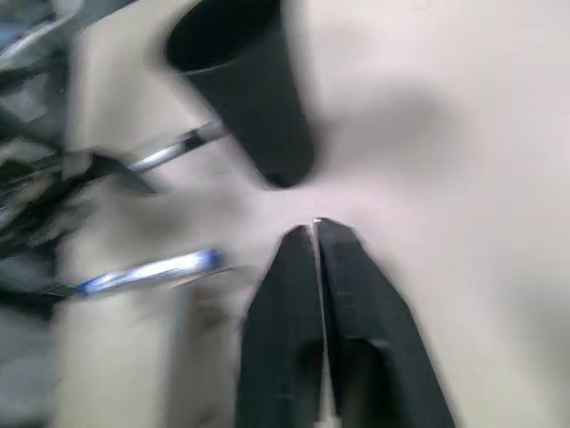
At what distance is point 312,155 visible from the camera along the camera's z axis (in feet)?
0.82

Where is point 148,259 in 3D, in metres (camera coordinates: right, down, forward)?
(-0.099, 0.035, 0.261)

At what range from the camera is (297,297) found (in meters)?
0.07

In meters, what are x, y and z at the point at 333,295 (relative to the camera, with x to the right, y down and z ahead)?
(0.010, 0.016, 0.066)

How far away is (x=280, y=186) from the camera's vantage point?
0.26 m

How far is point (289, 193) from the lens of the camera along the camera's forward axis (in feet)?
0.82

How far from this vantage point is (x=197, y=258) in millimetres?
241

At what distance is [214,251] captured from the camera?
243 mm

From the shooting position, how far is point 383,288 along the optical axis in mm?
68

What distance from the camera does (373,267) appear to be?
0.238 feet

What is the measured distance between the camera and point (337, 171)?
0.25 m
